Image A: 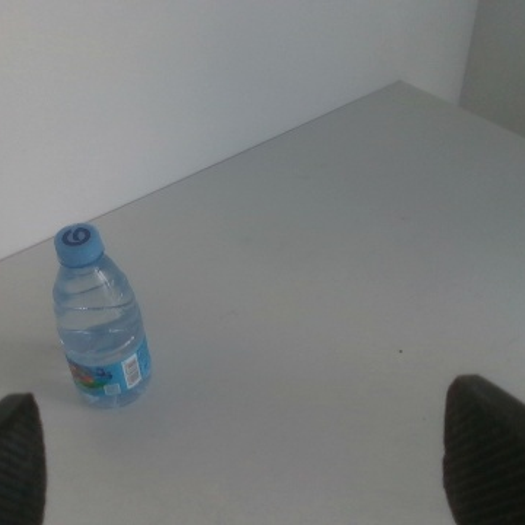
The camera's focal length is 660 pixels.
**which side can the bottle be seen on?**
left

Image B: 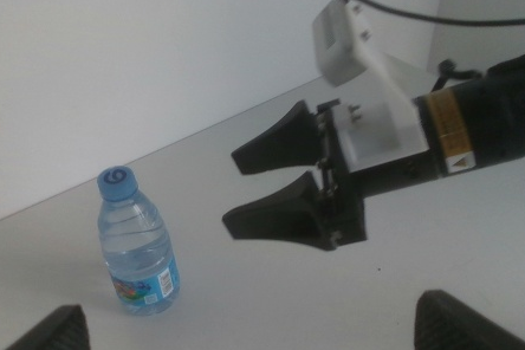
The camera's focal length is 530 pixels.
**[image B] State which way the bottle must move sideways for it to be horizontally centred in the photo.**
right

